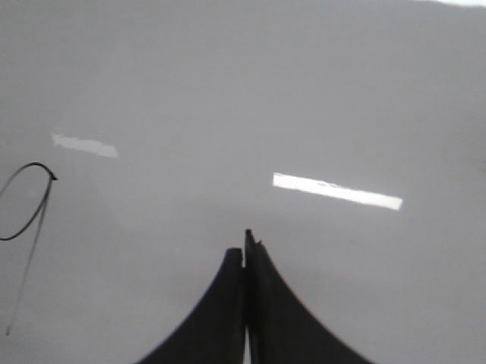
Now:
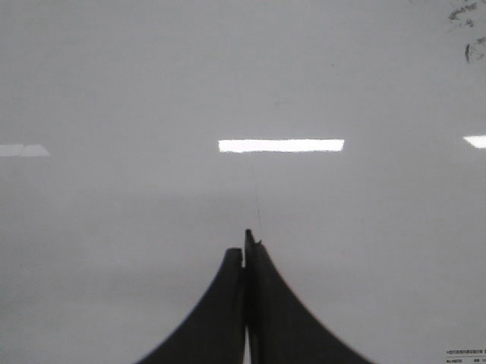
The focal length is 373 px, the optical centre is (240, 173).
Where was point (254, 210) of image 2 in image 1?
hidden
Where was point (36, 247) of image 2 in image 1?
[118, 322]
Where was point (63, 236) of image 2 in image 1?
[142, 318]
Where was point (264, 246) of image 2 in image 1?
on the gripper
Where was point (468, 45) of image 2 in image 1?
out of view
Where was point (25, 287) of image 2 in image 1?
[101, 354]
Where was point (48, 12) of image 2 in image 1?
[173, 127]
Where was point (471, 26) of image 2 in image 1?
out of view
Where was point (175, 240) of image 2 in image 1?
hidden
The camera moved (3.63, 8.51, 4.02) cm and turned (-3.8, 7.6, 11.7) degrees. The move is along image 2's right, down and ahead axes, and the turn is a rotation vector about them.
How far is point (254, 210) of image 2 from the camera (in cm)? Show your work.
Match in image 1: hidden, so can't triangulate
Estimated depth ~ 31.5 cm
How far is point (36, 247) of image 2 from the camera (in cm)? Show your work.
Match in image 1: (118, 322)
Lens distortion: small
With the camera's turn undone = (118, 322) rotated by (3.8, -7.6, -11.7) degrees = (97, 327)
Disparity in y = 327 - 247 = 80 px
Pixels from centre = 327 - 173 = 154 px
Depth = (focal length * move down - pixels from centre * move ahead) / disparity = (373 * 8.51 - 154 * 4.02) / 80 = (3174.23 - 619.08) / 80 = 2555.15 / 80 = 31.9 cm
